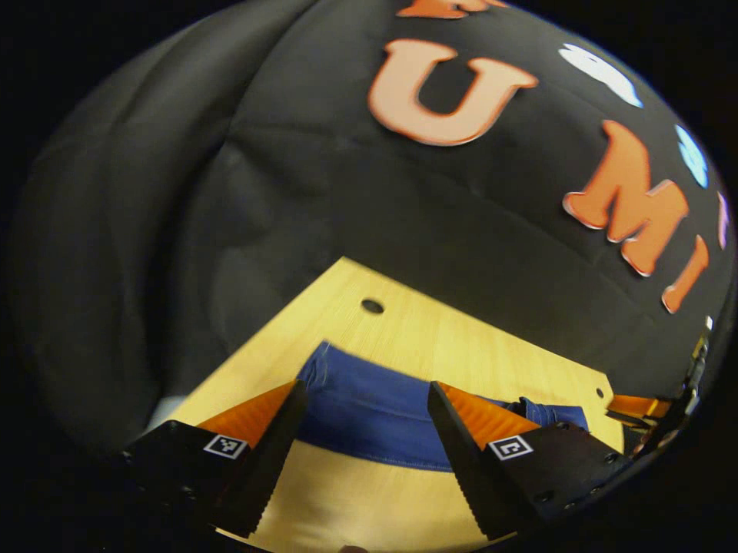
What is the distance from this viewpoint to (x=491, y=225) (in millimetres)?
470

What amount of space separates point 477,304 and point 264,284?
609 millimetres

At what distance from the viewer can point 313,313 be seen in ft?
1.468

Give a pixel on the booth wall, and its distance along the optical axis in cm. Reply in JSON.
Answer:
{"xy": [339, 215], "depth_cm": 57.6}

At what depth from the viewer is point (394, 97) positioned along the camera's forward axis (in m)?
0.359

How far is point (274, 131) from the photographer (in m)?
0.449

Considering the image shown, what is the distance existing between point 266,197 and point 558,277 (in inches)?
30.09

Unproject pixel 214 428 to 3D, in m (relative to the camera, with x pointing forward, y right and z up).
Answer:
(0.072, -0.068, -0.075)

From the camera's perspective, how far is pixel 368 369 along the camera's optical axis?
0.361m

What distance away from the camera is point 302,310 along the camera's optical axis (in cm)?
44.5

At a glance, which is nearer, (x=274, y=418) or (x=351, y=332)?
(x=274, y=418)

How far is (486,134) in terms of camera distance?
35.5 centimetres

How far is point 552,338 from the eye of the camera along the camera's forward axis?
0.580m

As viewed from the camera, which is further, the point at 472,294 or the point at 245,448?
the point at 472,294

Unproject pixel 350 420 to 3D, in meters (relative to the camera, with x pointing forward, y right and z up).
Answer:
(0.269, -0.023, -0.213)

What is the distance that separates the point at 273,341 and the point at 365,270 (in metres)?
0.363

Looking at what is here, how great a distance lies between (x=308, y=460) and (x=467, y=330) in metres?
0.492

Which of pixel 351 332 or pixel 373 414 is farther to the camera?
pixel 351 332
